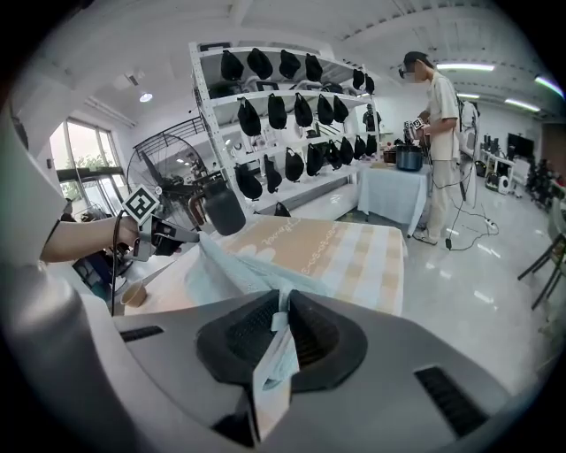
**What is the distance between pixel <317, 165> and pixel <375, 252>, measured point to point in millimeters? Use a full sentence.**
The distance of pixel <317, 165> from pixel <375, 252> is about 978 millimeters.

**Is pixel <244, 256> out past 600 millimeters from the camera? (yes/no)**
no

**how far away is pixel <247, 199> from the camera in this shot
Report lengths in millimeters. Use a full sentence.**
The distance between the lens and pixel <247, 199> is 984 millimeters.

**How far is pixel <254, 179> from pixel <247, 199> in millimeters? Use a full sentence.**
distance from pixel <254, 179> to pixel <247, 199> is roughly 190 millimeters

**What's the camera depth reading for pixel <214, 196> in millimeters? Use a full sentence.**
The distance from the camera to pixel <214, 196> is 459 millimeters.

**If you measured straight from pixel <214, 196> to pixel <282, 149> with a ruler, what would you get in millimeters? Use a full sentence.**
The estimated distance from pixel <282, 149> to pixel <214, 196> is 713 millimeters.

**What's the depth to pixel <375, 252> in millimeters? Use a full sentence.**
From the lens, pixel <375, 252> is about 265 millimeters away.

**How far from the camera would you say pixel <317, 165> is in millimeters? Use a full sentence.**
In camera coordinates, pixel <317, 165> has a depth of 1058 millimeters.

